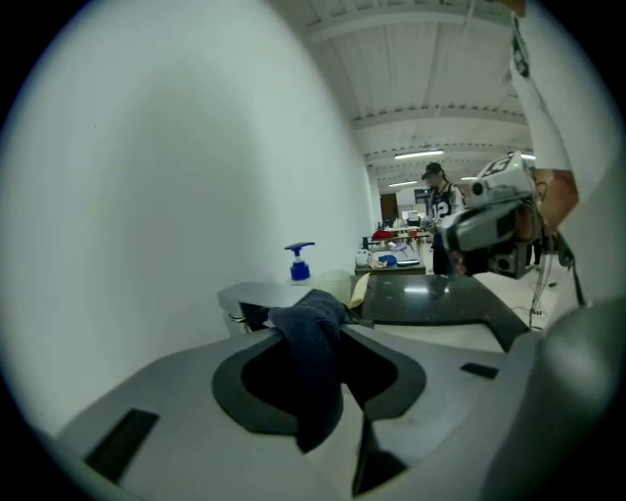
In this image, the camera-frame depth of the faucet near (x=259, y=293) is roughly 135 mm.
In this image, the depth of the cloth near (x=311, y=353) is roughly 75 mm.
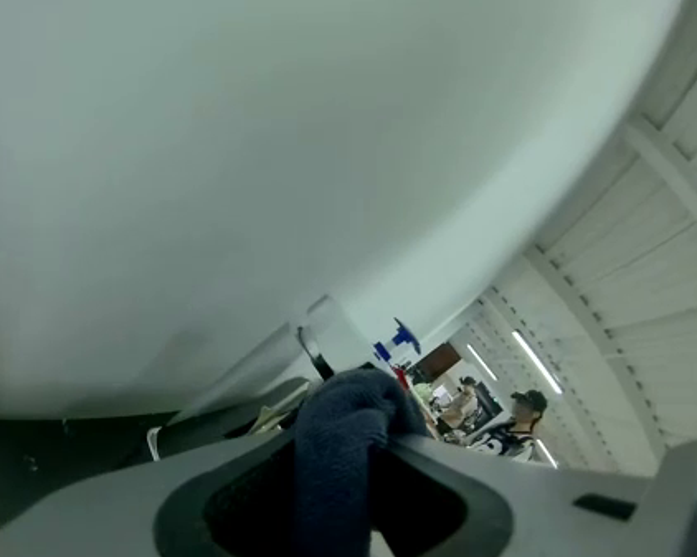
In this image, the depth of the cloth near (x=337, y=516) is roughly 60 mm.
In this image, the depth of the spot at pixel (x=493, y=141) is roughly 215 mm.
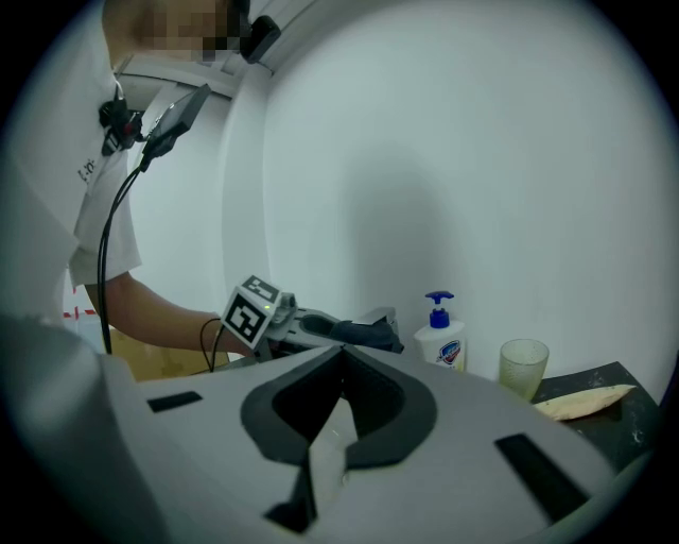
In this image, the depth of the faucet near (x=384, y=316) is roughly 280 mm.
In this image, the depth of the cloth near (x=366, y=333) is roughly 217 mm.
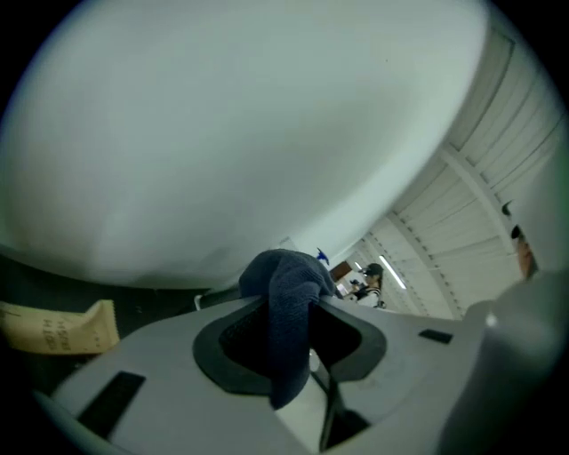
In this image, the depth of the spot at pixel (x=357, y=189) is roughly 315 mm.
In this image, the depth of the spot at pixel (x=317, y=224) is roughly 351 mm.
